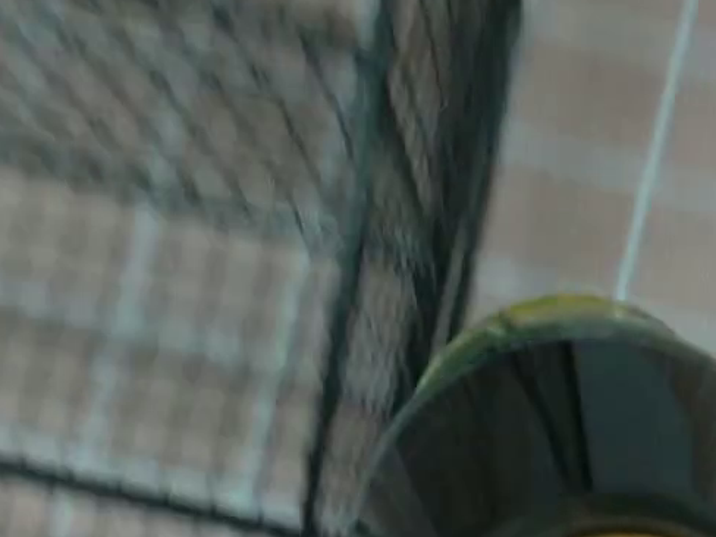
Seen from the camera, the point at (483, 528) lies at a depth of 4.6 in.
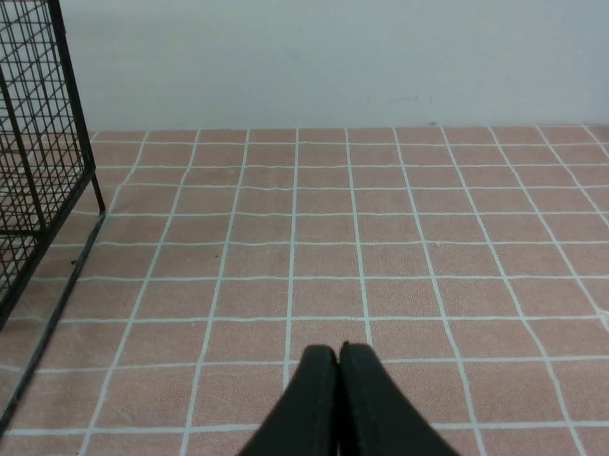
Seen from the camera, the point at (24, 418) lies at a depth of 11.8 in.
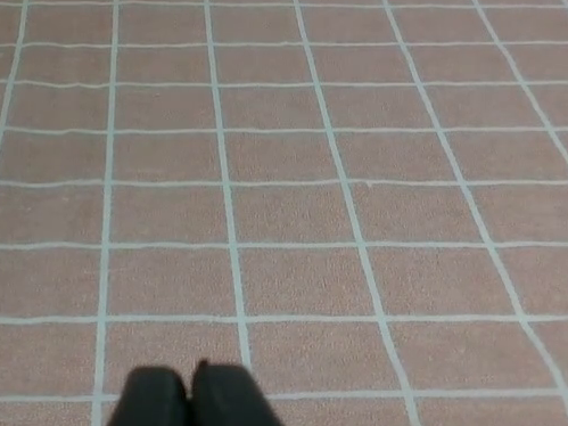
Seen from the camera, the point at (371, 262) lies at a depth of 15.6 in.
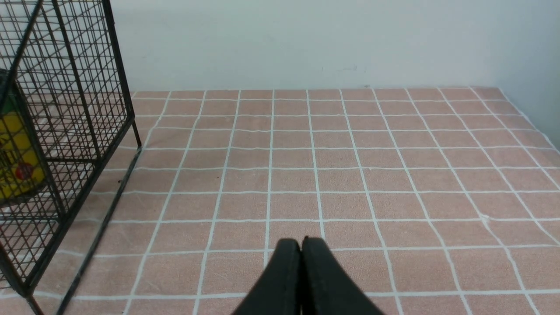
Seen from the camera, the point at (482, 60) lies at a depth of 22.7 in.
